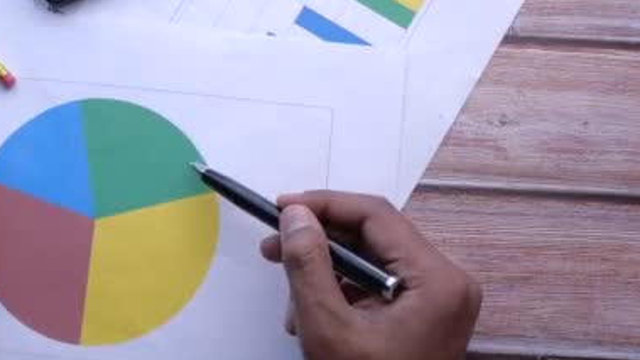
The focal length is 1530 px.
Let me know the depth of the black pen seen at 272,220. 86.1cm
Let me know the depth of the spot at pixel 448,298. 83.6cm
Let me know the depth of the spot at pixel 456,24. 90.7cm
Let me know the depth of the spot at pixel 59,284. 88.6cm
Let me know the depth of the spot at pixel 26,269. 88.9cm
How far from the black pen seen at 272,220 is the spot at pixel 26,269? 14.8cm
